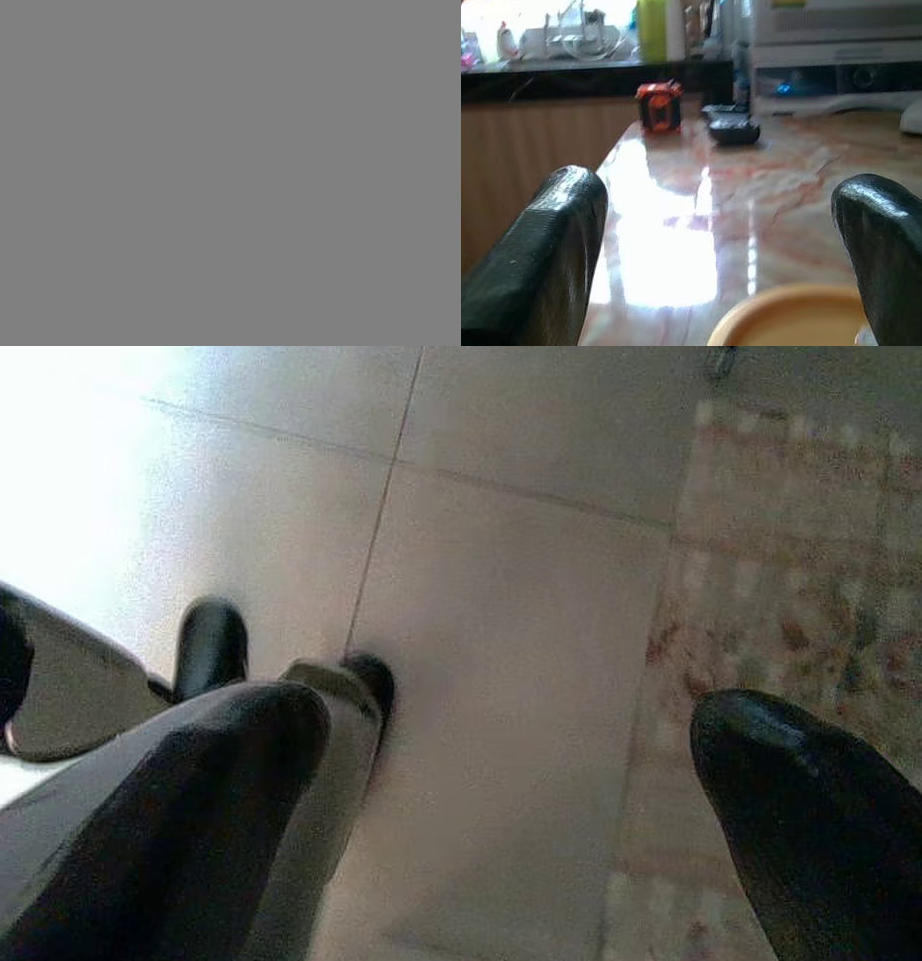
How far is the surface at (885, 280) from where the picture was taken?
7.9 centimetres
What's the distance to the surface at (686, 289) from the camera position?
32.4 centimetres
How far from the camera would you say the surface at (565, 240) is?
7.2 centimetres
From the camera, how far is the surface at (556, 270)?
6.6 centimetres
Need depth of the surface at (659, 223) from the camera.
42.9 centimetres
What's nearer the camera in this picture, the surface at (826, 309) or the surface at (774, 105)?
The surface at (826, 309)
